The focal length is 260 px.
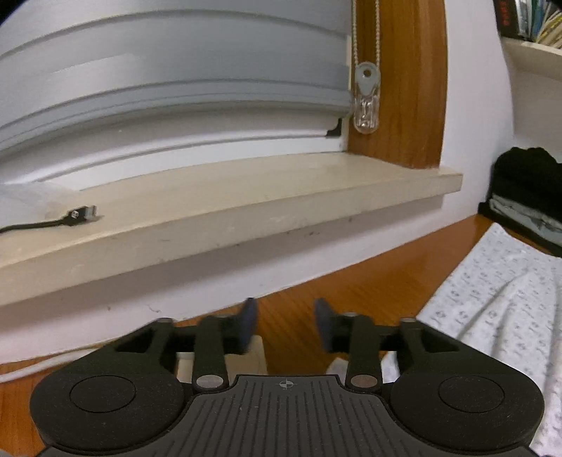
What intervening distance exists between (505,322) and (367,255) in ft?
0.61

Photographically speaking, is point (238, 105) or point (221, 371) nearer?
point (221, 371)

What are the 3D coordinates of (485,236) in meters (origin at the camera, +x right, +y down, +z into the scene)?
(0.346, -0.008, 0.362)

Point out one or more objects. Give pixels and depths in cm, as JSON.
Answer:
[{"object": "windowsill", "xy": [246, 218], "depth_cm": 15.9}]

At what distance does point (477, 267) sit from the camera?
0.931 feet

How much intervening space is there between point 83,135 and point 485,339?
40.8 cm

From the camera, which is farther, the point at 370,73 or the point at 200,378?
the point at 370,73

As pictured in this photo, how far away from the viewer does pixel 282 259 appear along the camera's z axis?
0.794 feet

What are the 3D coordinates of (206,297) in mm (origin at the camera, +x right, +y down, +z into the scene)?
(-70, 49, 215)

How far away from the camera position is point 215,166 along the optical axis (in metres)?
0.24

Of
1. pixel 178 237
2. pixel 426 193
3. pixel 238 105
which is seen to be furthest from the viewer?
pixel 426 193

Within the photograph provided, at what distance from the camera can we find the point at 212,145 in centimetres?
24.8

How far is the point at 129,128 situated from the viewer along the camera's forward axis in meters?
0.19

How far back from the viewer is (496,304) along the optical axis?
208mm

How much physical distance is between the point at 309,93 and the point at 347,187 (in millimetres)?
138

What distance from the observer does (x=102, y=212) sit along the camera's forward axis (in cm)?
14.1

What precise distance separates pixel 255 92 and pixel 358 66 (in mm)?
132

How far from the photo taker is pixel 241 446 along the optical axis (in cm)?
3.9
